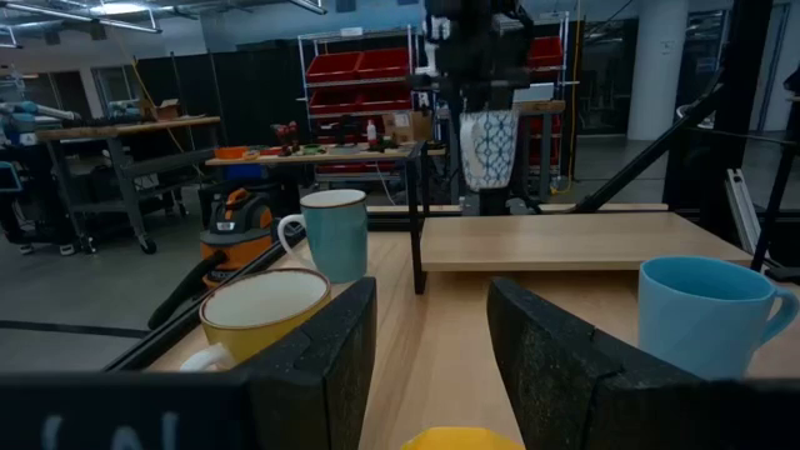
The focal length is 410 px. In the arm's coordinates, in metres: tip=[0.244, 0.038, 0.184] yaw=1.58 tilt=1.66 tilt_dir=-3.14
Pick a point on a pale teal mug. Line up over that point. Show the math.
Pale teal mug: pixel (729, 324)
Spot straight below the gripper: below the image
Error right in the image ≈ 0.228 m
Error up in the image ≈ 0.171 m
Image right, in the arm's axes = (cos(yaw), sin(yaw)) = (cos(1.58), sin(1.58)) = (-0.009, 1.000)
Image up, in the arm's axes = (-sin(yaw), cos(yaw)) = (-1.000, -0.009)
Move = error right × image right + error up × image up = 0.228 × (-0.009, 1.000) + 0.171 × (-1.000, -0.009) = (-0.173, 0.226) m
Goal = tip + move = (0.244, 0.038) + (-0.173, 0.226) = (0.071, 0.264) m
Distance to move = √((-0.173)² + 0.226²) = 0.285 m
Lined up already (within 0.02 m)? 0.285 ≥ 0.02, so no
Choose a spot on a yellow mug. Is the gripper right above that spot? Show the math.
Yellow mug: pixel (256, 308)
Spot straight below the gripper: below the image
Error right in the image ≈ -0.119 m
Error up in the image ≈ 0.162 m
Image right, in the arm's axes = (cos(yaw), sin(yaw)) = (cos(1.58), sin(1.58)) = (-0.009, 1.000)
Image up, in the arm's axes = (-sin(yaw), cos(yaw)) = (-1.000, -0.009)
Move = error right × image right + error up × image up = -0.119 × (-0.009, 1.000) + 0.162 × (-1.000, -0.009) = (-0.161, -0.120) m
Goal = tip + move = (0.244, 0.038) + (-0.161, -0.120) = (0.083, -0.082) m
Distance to move = √((-0.161)² + (-0.120)²) = 0.201 m
Lined up (within 0.02 m)? 0.201 ≥ 0.02, so no
